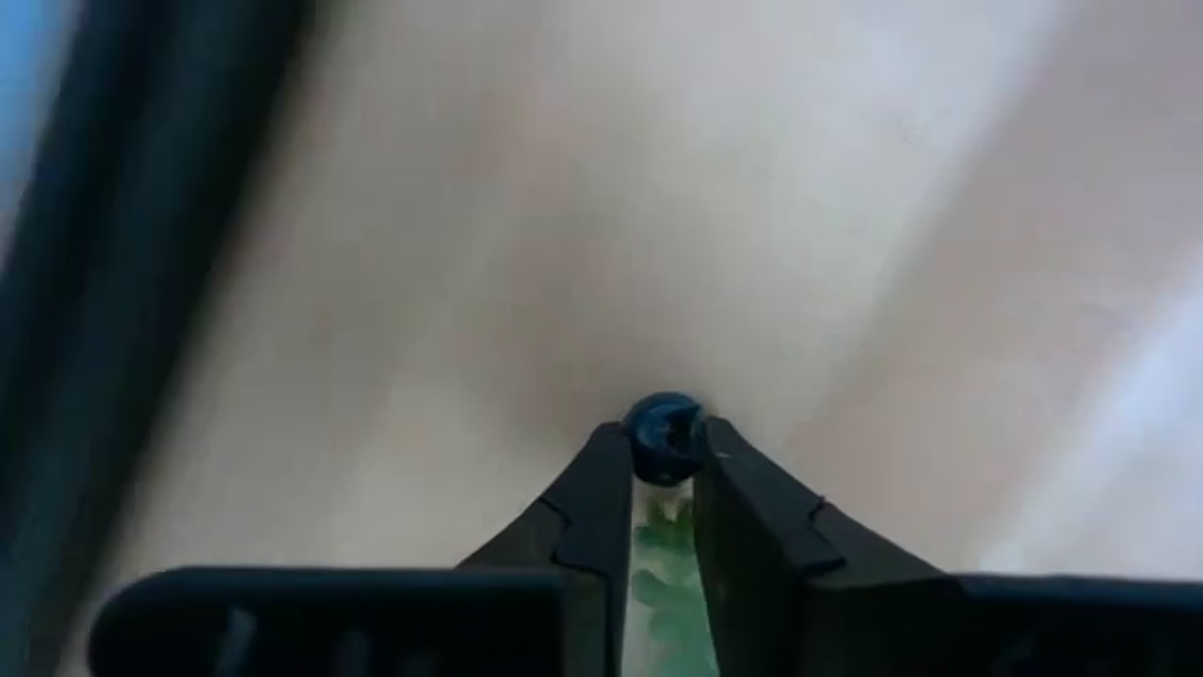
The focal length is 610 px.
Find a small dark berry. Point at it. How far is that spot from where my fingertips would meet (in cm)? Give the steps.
Where the fingertips would meet: pixel (663, 450), depth ≈ 11.0 cm
Small dark berry: pixel (662, 437), depth ≈ 11.3 cm
Forward = object depth - fingertip depth = 11.3 - 11.0 = 0.3 cm
Right of the fingertips ≈ 0.0 cm
Down from the fingertips ≈ -0.2 cm
Distance = √(forward² + right² + down²) = √(0.3² + 0.0² + (-0.2)²) = 0.4 cm
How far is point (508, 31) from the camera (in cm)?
10.1
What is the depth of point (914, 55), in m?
0.105
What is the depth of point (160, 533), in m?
0.123
